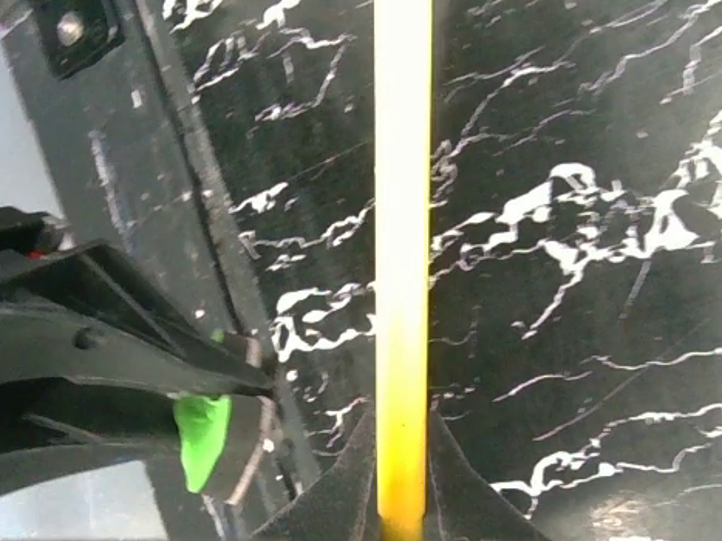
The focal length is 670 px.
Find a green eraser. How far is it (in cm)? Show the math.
Pixel: (200, 411)
Opposite edges: (202, 398), (202, 489)
Apparent span = 489 − 398 = 91 px
Physical span ≈ 3.2 cm
Distance from the camera = focal length × physical span ÷ apparent span = 670 × 3.2 ÷ 91 = 23.6 cm
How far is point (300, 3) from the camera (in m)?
0.382
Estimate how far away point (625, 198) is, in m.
0.319
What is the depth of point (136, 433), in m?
0.225
